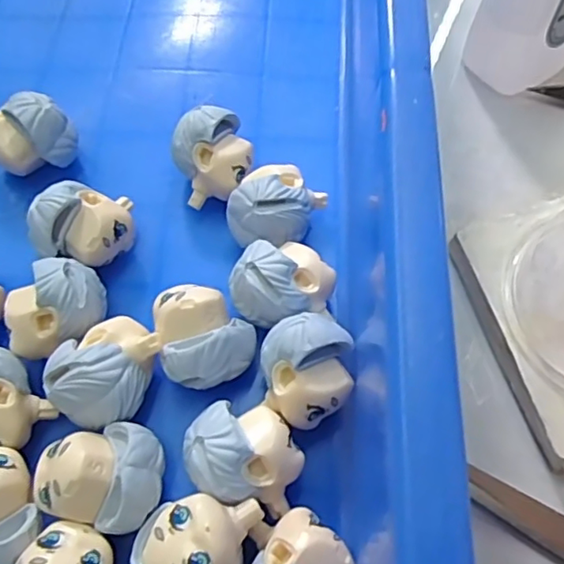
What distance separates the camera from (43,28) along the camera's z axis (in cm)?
22.0

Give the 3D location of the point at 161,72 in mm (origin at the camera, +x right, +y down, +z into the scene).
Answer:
(-43, -75, 210)

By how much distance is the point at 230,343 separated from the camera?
0.14 metres

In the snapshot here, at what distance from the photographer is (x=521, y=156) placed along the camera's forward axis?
19.7 cm

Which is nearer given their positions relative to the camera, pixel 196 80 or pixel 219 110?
pixel 219 110

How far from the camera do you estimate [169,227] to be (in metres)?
0.18

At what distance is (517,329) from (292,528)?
0.264 feet

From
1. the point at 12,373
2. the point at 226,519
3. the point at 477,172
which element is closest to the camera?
the point at 226,519

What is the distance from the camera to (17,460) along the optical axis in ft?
0.45

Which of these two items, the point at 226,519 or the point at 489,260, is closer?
the point at 226,519

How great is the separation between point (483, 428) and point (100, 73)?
173 mm

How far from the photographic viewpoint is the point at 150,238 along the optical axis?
0.591 ft

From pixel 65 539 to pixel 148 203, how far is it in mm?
100

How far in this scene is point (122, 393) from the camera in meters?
0.14

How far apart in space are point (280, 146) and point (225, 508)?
116mm

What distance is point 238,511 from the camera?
0.13 metres

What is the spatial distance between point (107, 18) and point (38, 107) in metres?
0.07

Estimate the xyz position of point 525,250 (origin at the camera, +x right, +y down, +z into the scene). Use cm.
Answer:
(7.0, -0.9, 16.9)

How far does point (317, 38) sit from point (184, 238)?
95mm

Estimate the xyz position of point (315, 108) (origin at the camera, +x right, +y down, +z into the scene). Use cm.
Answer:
(1.2, -6.0, 20.1)

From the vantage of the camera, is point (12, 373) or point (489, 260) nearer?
point (12, 373)

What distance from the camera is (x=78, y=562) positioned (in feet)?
0.40

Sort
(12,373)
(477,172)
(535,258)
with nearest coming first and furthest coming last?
(12,373)
(535,258)
(477,172)
